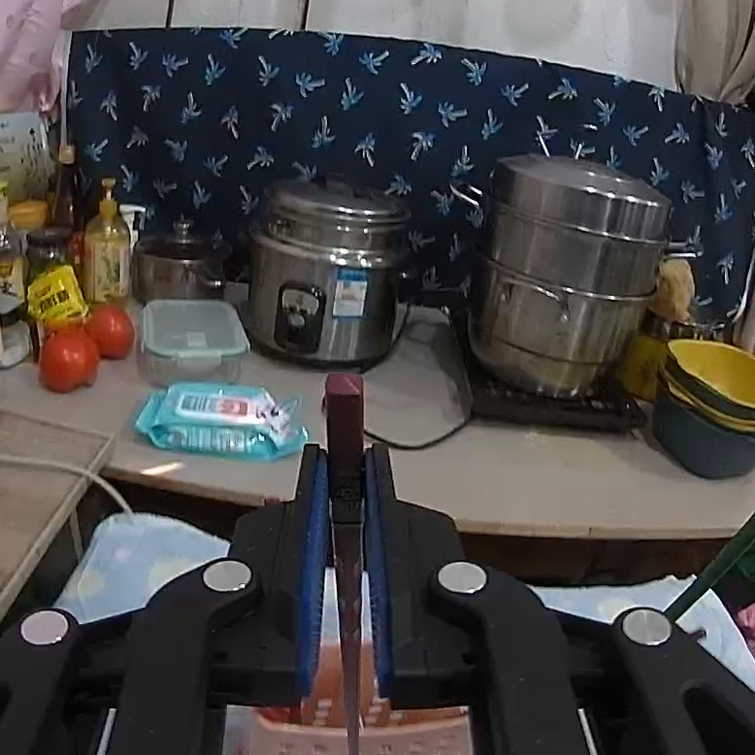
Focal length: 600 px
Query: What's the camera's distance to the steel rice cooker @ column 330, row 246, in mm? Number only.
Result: 857
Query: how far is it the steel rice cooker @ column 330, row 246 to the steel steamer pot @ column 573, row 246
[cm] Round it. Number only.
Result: 34
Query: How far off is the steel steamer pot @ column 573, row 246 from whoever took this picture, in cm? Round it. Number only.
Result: 74
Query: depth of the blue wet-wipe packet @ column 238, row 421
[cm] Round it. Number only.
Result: 68
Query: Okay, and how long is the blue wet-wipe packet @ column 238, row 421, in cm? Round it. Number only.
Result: 20
